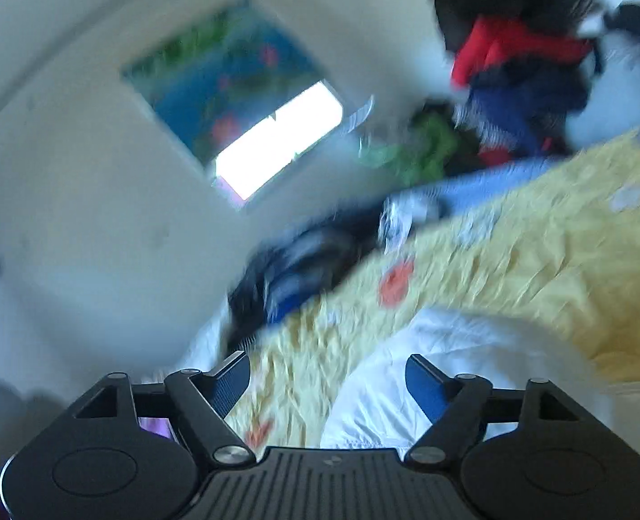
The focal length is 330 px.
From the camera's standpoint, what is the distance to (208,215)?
2177mm

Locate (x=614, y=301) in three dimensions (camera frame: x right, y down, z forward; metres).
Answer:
(0.277, 0.034, 0.223)

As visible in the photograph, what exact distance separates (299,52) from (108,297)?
2319 millimetres

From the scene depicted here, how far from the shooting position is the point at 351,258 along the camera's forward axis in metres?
0.922

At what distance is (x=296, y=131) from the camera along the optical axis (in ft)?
7.721

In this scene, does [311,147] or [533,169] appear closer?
[533,169]

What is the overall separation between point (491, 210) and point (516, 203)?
5.8cm

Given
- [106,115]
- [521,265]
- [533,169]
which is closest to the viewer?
[521,265]

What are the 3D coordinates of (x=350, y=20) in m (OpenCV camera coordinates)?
(0.236, -2.060, 2.324)

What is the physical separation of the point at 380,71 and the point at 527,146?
5.937ft

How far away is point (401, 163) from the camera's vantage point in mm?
2008

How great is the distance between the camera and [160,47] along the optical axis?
6.608 ft

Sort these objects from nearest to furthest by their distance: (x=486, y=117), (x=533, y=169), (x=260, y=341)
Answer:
(x=533, y=169), (x=260, y=341), (x=486, y=117)

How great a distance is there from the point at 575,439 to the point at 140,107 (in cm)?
266.1

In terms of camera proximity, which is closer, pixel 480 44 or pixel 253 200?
pixel 480 44

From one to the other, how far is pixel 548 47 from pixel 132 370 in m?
2.985

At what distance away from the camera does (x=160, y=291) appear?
2088mm

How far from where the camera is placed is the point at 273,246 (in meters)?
1.300

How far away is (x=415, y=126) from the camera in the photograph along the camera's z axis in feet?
7.388

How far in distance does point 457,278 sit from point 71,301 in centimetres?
244.6

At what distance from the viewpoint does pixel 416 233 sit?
77.8cm

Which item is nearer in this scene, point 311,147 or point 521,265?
point 521,265

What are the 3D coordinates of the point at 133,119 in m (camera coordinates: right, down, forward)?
(-1.346, -1.029, 2.004)
